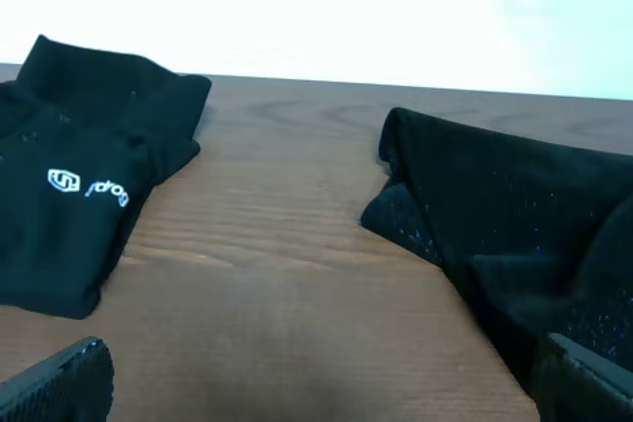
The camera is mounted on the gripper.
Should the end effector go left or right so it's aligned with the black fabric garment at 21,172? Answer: left
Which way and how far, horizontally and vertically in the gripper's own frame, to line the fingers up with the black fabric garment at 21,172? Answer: 8.6 in to the left; 2.0 in down
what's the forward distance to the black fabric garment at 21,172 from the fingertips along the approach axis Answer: roughly 9.1 in
